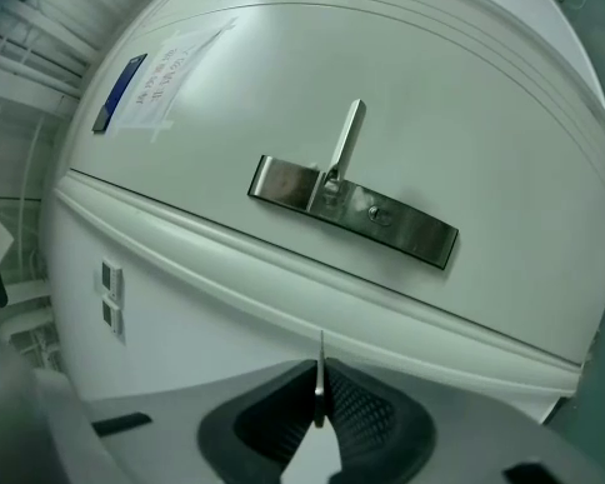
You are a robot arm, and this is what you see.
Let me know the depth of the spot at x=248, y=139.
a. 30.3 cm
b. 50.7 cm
a. 30.3 cm
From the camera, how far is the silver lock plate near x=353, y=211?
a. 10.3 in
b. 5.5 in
a. 10.3 in
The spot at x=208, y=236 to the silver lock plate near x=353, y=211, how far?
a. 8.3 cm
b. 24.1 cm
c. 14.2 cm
b. 24.1 cm
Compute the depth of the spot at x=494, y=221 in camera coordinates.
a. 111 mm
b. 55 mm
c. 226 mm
c. 226 mm
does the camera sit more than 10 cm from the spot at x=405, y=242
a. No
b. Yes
b. Yes
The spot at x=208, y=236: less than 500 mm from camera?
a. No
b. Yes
b. Yes
